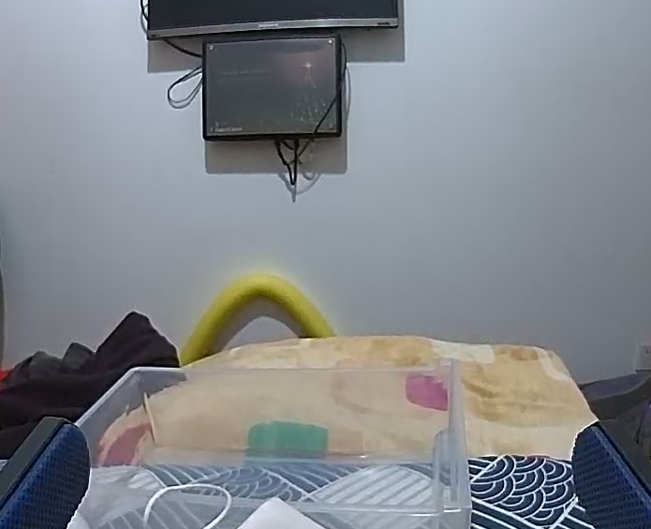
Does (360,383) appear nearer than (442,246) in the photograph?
Yes

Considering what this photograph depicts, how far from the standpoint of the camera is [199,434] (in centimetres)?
38.3

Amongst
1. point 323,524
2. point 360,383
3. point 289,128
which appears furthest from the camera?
point 289,128

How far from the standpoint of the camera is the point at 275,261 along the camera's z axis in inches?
58.50

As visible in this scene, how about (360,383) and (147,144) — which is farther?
(147,144)

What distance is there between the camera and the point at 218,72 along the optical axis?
1.35 meters

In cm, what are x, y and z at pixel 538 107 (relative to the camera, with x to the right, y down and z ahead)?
(54.0, -40.2, 137.3)

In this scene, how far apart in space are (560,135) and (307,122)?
2.124 ft

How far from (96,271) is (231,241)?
0.40 meters

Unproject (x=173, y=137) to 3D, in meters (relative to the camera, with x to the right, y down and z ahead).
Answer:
(-0.390, -0.327, 1.434)

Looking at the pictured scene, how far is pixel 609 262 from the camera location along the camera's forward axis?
1.45 m

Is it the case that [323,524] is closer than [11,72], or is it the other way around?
[323,524]

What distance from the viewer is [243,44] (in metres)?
1.33

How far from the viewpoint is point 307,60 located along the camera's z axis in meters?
1.33

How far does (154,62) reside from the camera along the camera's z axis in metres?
1.39

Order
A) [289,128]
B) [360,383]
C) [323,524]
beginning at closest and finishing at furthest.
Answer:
1. [323,524]
2. [360,383]
3. [289,128]

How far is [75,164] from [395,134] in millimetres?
856

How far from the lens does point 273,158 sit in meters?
1.43

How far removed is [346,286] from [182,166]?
52.3cm

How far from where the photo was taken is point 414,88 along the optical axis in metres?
1.38

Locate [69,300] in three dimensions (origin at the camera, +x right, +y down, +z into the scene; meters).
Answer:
(-0.727, 0.100, 1.537)

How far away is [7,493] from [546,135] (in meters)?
1.49

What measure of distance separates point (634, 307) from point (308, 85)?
3.510 ft
